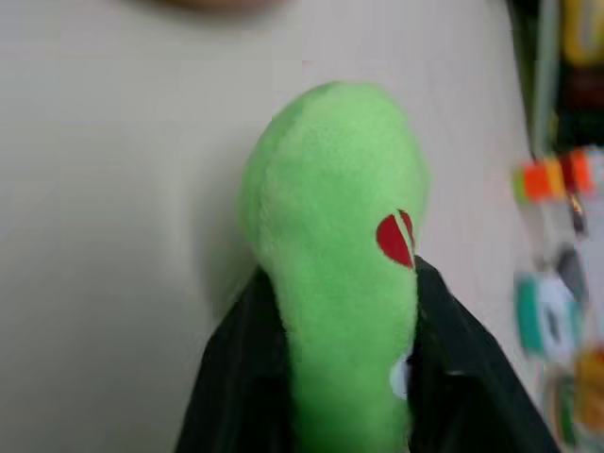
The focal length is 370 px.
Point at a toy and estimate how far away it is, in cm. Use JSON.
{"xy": [334, 191], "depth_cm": 6.5}
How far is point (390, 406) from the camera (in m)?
0.061
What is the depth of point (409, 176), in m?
0.073
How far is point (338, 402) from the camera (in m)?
0.060
